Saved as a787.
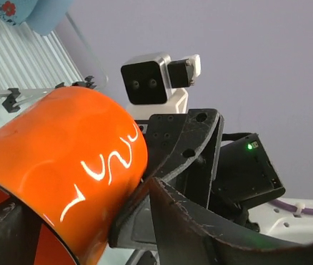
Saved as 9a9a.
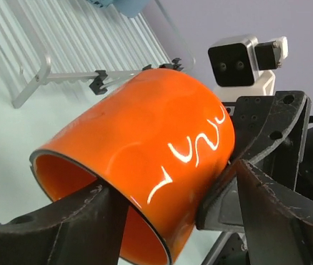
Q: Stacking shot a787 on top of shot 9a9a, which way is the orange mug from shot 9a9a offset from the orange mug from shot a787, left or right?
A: right
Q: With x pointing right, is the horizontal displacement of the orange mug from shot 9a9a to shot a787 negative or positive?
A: negative
